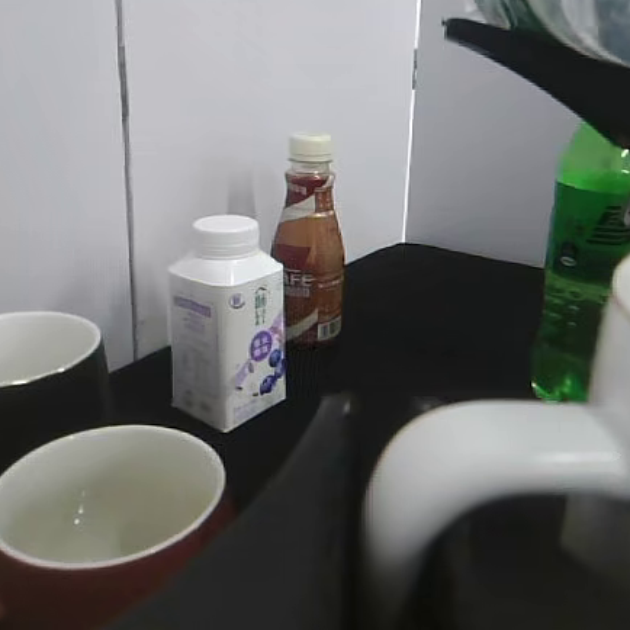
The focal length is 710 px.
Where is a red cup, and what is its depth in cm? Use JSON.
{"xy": [105, 514], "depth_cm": 29.3}
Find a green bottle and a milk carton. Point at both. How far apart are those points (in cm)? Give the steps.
Green bottle: at (584, 267), depth ~ 44.6 cm
Milk carton: at (228, 318), depth ~ 44.3 cm
Offset across the image ~ 22.4 cm
Depth offset = 44.6 - 44.3 = 0.3 cm
Distance = sqrt(offset across the image**2 + depth offset**2) = sqrt(22.4**2 + 0.3**2) = 22.4 cm
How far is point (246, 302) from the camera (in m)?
0.452
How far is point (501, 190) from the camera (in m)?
0.875
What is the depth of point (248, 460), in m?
0.432
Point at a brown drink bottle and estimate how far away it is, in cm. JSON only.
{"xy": [308, 260], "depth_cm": 56.7}
